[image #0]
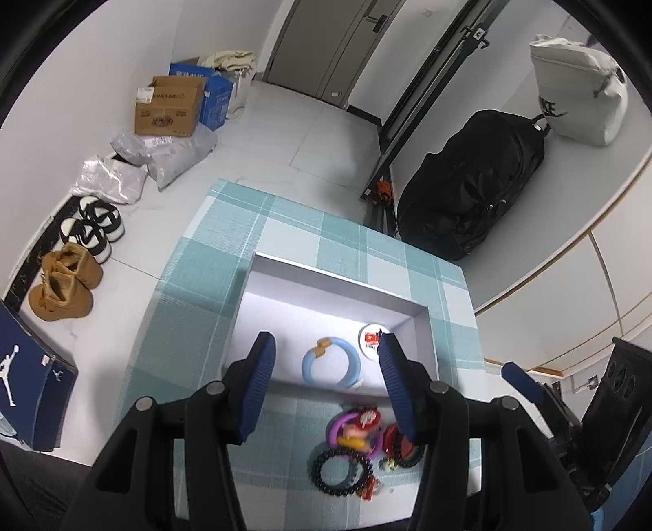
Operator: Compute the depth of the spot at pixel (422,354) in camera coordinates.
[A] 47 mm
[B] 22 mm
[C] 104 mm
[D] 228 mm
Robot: [D]
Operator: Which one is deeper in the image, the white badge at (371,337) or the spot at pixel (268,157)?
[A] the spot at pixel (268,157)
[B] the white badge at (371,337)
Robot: [A]
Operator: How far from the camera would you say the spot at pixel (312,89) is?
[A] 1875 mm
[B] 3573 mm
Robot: [A]
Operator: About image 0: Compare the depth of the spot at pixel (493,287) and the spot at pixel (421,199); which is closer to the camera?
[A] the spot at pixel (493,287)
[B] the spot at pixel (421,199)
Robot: [A]
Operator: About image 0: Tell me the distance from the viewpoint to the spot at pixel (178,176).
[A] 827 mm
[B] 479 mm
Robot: [A]
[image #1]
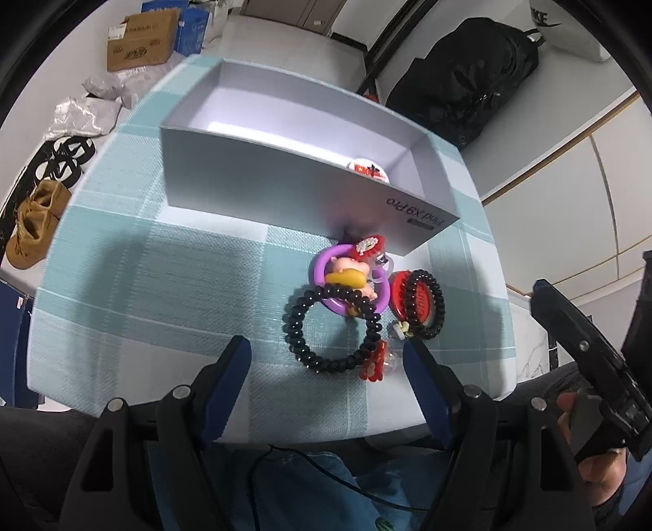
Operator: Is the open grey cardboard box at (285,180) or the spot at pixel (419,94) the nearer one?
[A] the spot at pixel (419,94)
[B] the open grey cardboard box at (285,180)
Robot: [B]
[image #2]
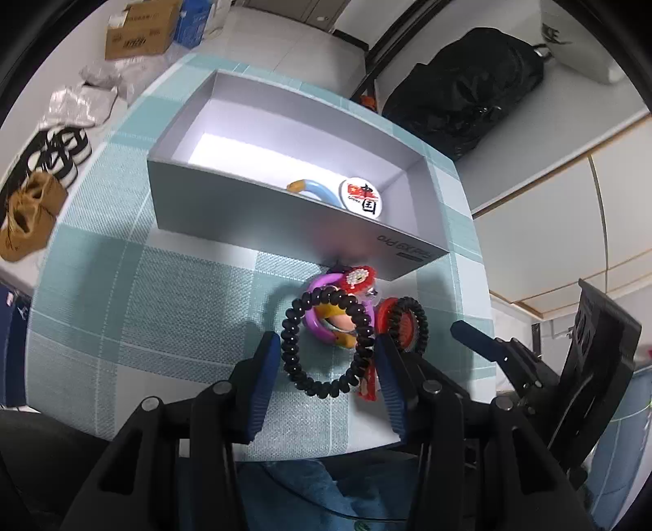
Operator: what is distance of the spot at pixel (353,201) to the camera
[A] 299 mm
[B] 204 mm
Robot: [B]
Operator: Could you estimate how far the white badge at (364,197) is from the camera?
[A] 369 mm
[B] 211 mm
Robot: [B]
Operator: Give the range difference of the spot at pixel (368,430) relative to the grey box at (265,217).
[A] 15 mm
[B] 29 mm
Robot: [B]
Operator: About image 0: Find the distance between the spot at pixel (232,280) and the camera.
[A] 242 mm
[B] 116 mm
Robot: [A]
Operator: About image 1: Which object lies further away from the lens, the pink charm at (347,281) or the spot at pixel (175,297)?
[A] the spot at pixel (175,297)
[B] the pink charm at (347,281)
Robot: [B]
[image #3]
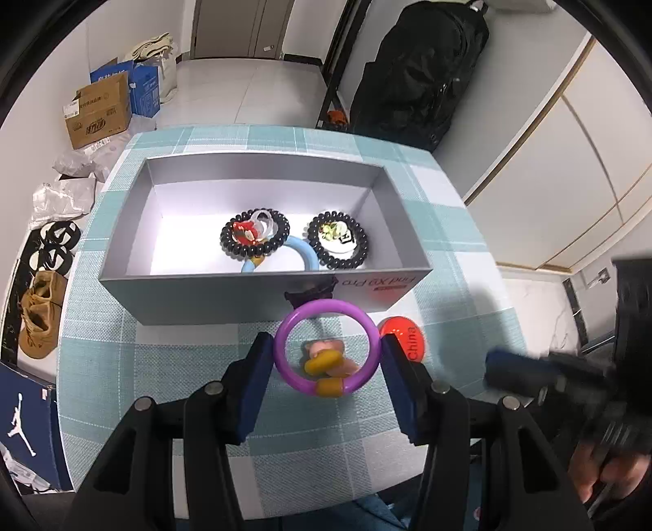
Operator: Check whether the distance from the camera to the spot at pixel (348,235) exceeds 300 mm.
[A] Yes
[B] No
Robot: [B]
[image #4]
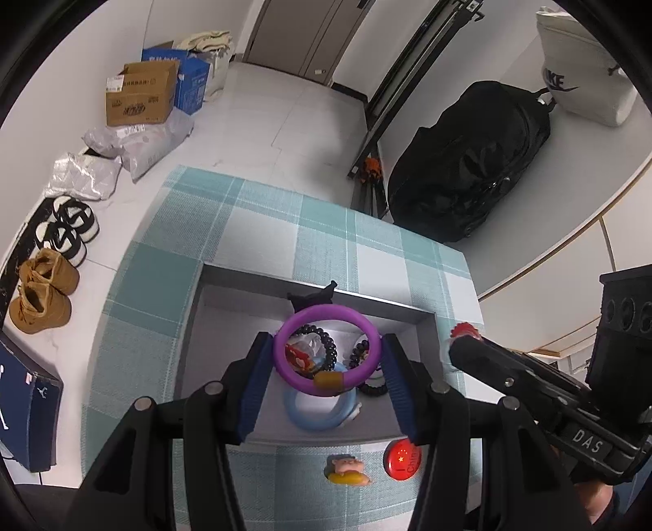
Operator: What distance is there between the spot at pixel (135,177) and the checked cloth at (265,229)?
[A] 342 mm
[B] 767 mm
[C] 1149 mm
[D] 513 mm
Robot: [B]
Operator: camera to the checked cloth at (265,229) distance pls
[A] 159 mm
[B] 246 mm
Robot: [B]
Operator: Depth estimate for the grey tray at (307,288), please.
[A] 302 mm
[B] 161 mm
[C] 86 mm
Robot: [B]
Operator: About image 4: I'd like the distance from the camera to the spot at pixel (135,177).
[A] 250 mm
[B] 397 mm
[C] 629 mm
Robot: [C]
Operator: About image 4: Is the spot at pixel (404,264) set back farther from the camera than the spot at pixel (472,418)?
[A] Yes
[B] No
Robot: [A]
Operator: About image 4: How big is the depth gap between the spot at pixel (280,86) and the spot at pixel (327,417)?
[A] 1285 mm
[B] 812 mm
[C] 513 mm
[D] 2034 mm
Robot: [A]
